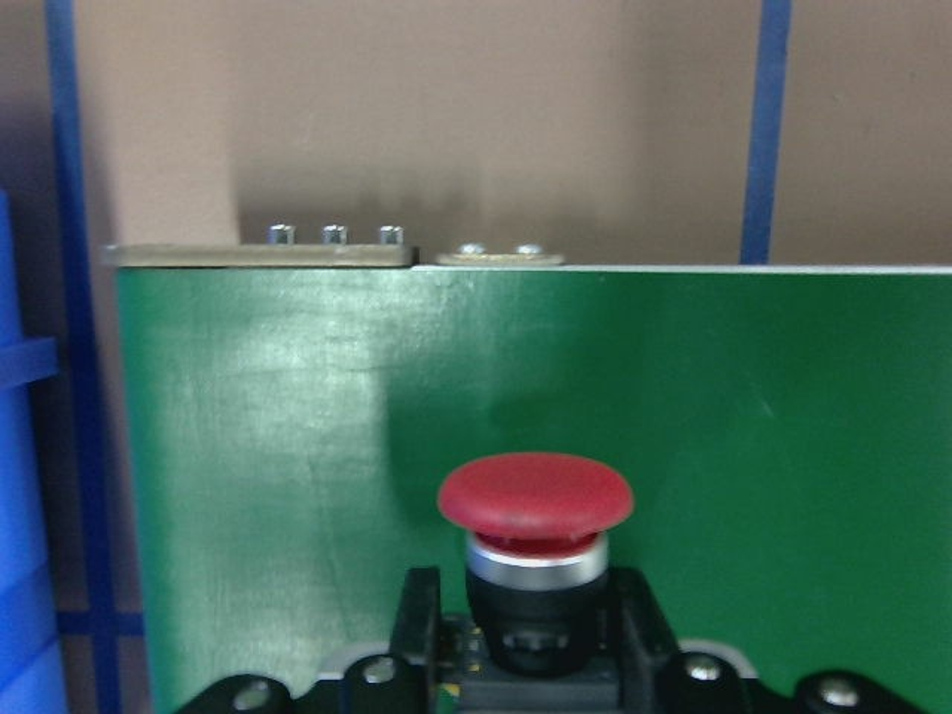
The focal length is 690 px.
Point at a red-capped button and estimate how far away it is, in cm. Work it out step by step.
Location: (510, 497)
Endpoints: (441, 493), (632, 502)
Apparent size = √((632 - 441)² + (502 - 493)²) = 191 px
Actual size ≈ 3.9 cm
Distance = focal length · actual size / apparent size = 690 · 3.9 / 191 = 14.1 cm
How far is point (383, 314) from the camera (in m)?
0.178
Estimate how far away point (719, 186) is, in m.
0.238
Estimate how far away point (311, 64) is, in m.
0.233
